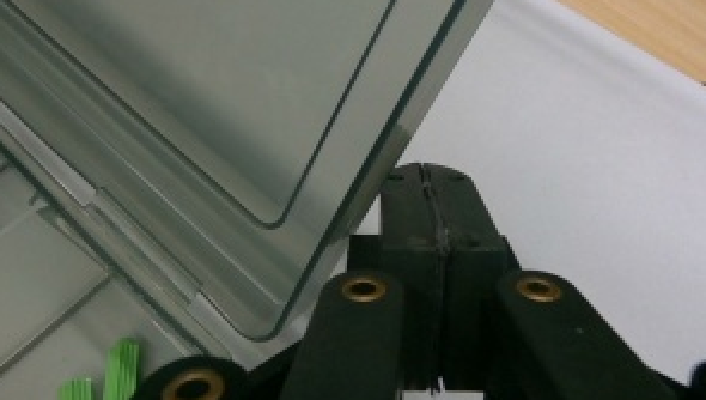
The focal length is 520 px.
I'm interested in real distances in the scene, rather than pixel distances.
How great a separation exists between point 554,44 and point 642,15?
0.077 meters

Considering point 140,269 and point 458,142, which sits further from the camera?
point 458,142

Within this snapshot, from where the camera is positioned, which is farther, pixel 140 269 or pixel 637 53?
pixel 637 53

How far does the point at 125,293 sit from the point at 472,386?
96 millimetres

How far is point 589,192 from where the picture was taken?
6.19 inches

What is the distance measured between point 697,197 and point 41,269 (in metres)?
0.181

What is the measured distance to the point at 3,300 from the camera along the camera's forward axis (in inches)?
4.41

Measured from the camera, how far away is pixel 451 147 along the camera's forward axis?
0.163 meters

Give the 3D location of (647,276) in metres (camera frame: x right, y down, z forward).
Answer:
(0.085, 0.022, 0.146)

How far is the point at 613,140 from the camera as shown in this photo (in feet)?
0.545

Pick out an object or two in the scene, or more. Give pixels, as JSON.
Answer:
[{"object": "raised lid", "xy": [168, 34]}]

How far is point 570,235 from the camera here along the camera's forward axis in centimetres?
15.1

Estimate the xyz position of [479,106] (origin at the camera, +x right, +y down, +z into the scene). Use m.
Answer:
(0.042, -0.031, 0.170)

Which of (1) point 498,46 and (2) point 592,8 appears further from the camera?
(2) point 592,8

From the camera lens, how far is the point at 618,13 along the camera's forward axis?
0.743ft

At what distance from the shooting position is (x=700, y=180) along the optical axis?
0.161 meters

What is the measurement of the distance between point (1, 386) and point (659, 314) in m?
0.168

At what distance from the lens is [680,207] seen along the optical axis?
6.14 inches
